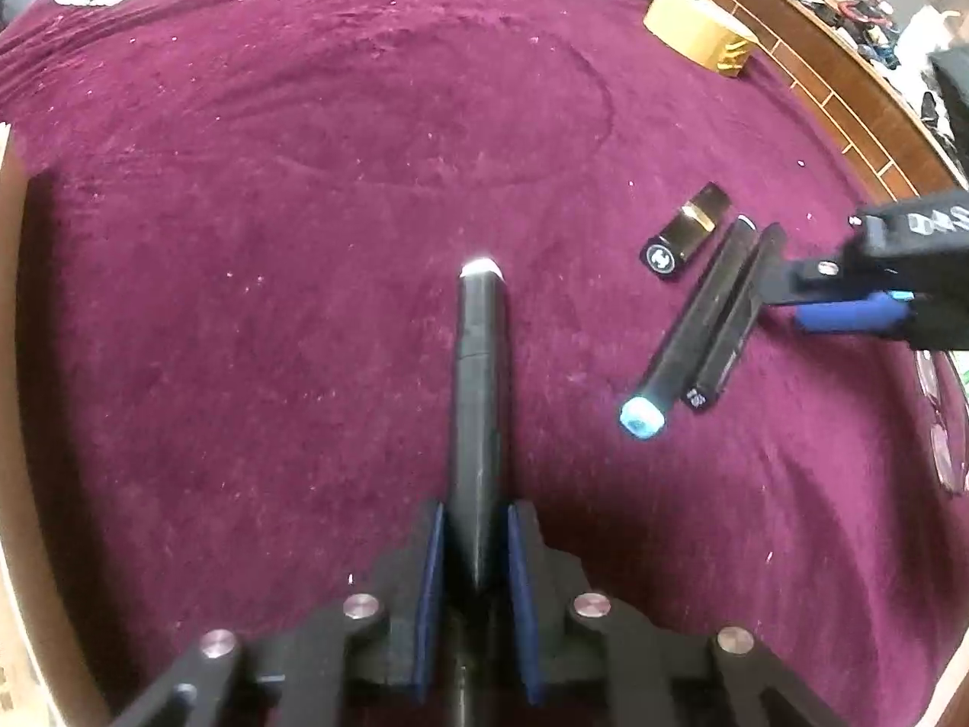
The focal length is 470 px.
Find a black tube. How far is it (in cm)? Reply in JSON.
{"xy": [475, 547], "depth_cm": 11.2}
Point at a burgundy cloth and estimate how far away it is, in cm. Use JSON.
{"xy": [271, 155], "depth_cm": 16.3}
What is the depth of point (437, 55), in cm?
21.7
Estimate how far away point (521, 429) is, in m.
0.144
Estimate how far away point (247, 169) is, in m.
0.158
